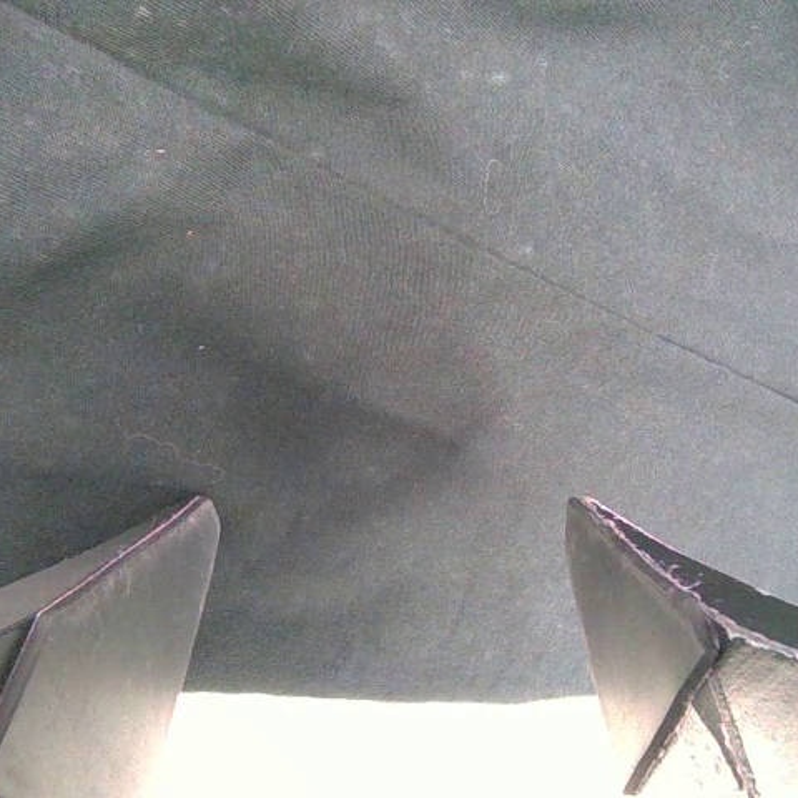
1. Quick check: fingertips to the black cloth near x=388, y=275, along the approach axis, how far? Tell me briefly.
4.2 cm from the fingertips.
